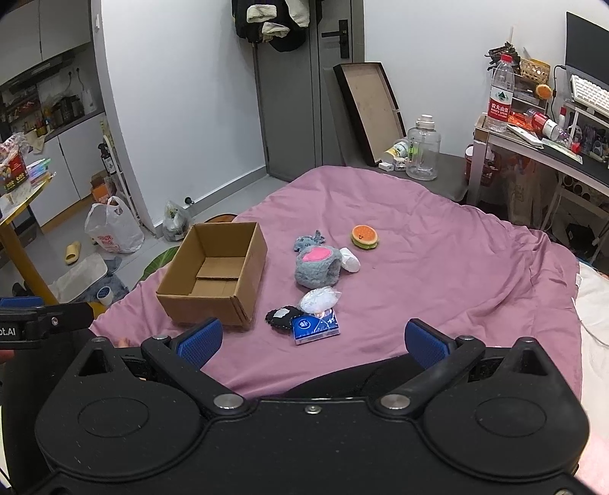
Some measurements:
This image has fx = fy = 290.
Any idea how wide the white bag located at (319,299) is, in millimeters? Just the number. 43
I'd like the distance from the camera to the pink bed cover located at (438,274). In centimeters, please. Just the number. 54
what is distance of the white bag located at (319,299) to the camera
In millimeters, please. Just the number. 476
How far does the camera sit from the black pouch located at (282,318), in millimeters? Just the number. 474
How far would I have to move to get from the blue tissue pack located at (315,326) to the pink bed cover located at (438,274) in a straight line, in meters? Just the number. 0.28
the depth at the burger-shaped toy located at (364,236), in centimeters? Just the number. 63
